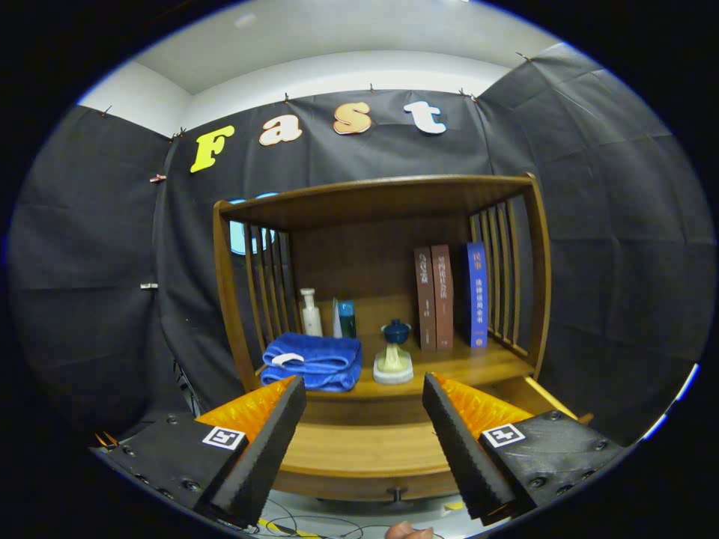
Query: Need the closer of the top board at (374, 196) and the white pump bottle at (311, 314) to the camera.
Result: the top board
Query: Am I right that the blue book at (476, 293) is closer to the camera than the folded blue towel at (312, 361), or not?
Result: no
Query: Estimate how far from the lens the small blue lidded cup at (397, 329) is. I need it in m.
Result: approx. 0.585 m
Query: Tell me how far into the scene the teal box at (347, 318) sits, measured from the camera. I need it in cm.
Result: approx. 57.8 cm
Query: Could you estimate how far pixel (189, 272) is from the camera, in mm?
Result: approx. 1037 mm
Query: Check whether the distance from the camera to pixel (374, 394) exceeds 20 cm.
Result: yes
